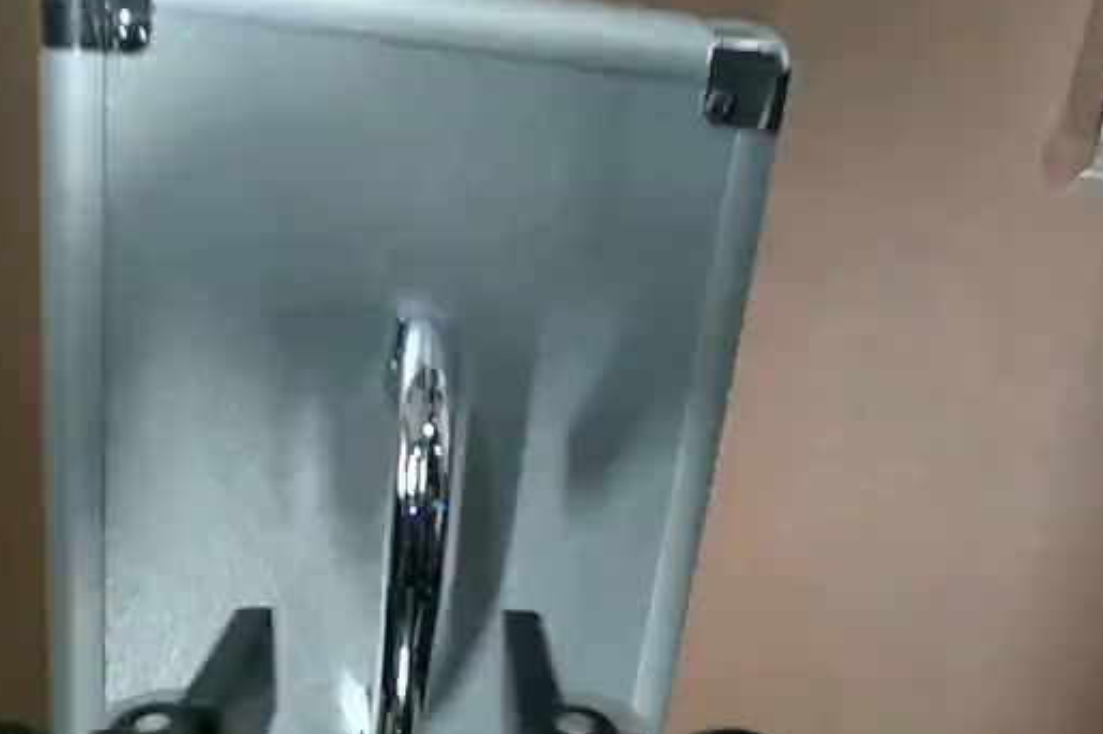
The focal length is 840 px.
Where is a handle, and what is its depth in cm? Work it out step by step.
Location: (413, 479)
Edges: (385, 579), (449, 585)
Span in the image = √((449 - 385)² + (585 - 579)²) = 64 px
Physical span ≈ 1.2 cm
Depth = focal length · physical span / span in the image = 840 · 1.2 / 64 = 15.8 cm
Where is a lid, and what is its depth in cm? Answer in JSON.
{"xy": [219, 284], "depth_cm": 16.2}
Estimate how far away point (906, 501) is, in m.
0.393
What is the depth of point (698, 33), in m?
0.161
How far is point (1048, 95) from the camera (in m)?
0.352
